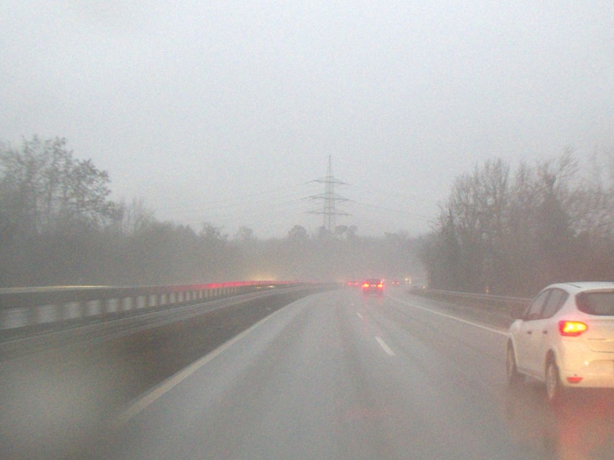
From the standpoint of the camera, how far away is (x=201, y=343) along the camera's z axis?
2130 cm

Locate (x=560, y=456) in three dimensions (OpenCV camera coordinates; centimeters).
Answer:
(273, 233, 1006)

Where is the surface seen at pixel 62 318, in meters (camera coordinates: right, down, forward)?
(-3.56, 1.23, 13.98)

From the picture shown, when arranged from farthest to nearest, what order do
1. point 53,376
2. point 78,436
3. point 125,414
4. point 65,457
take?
point 53,376, point 125,414, point 78,436, point 65,457

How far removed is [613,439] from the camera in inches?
384

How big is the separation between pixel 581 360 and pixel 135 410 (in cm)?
501

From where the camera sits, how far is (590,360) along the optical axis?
10070 millimetres

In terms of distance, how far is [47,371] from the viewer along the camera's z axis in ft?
46.2

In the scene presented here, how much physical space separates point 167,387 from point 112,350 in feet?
15.3

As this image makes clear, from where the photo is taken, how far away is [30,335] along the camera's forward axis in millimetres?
12594

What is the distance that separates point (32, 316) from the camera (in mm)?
12659

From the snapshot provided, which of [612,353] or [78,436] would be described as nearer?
[78,436]

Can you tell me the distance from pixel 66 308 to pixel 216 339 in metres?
8.88

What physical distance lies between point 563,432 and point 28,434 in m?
5.30

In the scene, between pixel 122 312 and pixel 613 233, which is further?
pixel 122 312

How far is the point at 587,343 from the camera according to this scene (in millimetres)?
10183

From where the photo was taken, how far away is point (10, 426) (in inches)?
371

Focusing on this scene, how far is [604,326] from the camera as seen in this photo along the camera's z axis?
1010 centimetres

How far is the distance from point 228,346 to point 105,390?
8.49 metres

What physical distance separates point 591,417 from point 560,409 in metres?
0.34

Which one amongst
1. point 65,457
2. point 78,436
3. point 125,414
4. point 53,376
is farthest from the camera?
point 53,376

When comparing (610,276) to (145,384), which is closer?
(610,276)

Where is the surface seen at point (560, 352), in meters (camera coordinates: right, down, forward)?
(2.73, 1.25, 10.08)
